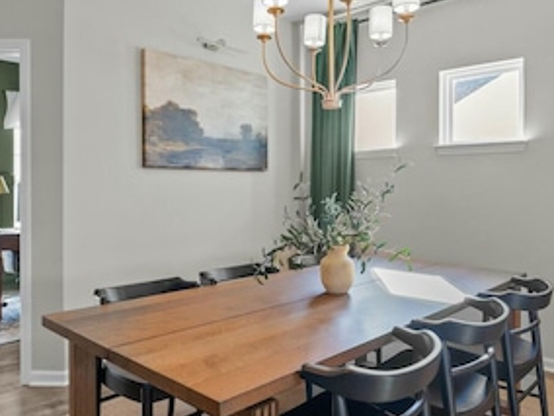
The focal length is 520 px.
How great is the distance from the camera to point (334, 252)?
240 cm

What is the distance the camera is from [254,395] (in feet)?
4.43

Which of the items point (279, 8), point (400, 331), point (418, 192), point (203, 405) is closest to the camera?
point (203, 405)

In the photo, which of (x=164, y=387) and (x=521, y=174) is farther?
(x=521, y=174)

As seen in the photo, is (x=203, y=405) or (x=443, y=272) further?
(x=443, y=272)

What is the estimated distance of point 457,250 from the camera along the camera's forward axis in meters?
3.86

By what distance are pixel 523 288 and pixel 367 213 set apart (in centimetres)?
92

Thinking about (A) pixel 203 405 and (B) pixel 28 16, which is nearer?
(A) pixel 203 405

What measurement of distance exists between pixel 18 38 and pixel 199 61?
4.08ft

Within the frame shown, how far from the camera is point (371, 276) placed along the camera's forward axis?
112 inches

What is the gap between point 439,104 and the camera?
3935mm

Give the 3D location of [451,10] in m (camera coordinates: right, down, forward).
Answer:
(1.29, -1.46, 3.85)

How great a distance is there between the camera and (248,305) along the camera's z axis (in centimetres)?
221

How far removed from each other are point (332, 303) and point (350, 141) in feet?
7.89

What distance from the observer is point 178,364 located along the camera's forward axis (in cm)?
152

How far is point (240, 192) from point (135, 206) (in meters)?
0.99

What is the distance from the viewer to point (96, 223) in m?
3.39

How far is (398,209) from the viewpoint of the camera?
4.14 m

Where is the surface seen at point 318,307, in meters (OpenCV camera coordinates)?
(0.17, 0.41, 2.19)

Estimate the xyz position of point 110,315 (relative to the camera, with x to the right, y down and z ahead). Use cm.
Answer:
(-64, 41, 202)

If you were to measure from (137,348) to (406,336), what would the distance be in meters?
0.88

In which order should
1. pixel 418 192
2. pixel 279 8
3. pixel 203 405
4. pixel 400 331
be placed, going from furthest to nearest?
pixel 418 192, pixel 279 8, pixel 400 331, pixel 203 405

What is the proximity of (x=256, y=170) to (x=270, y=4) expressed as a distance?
7.35 feet
